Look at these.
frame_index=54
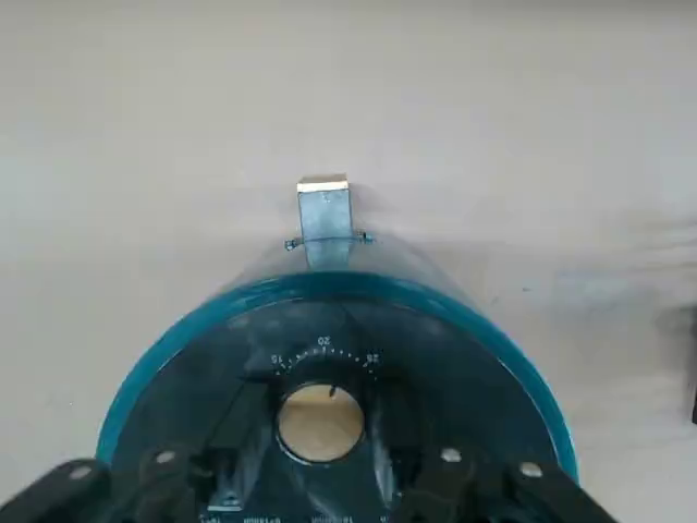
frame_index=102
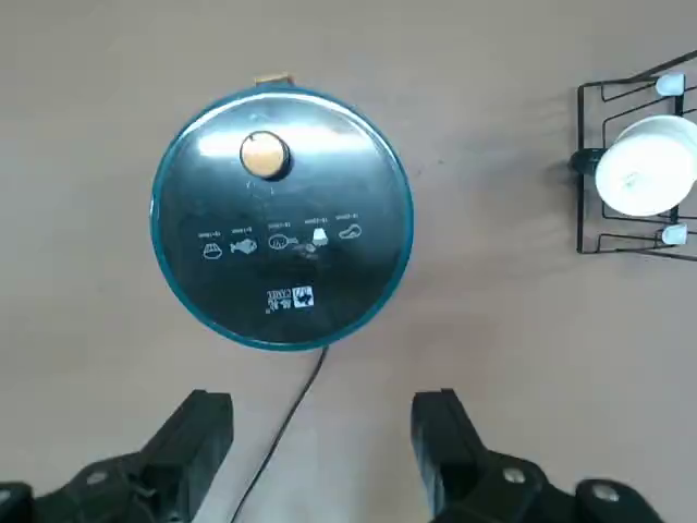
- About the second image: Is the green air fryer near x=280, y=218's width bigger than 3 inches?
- Yes
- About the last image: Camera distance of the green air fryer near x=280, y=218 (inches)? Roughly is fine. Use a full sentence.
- From where the picture was taken, the green air fryer near x=280, y=218 is about 13 inches away.
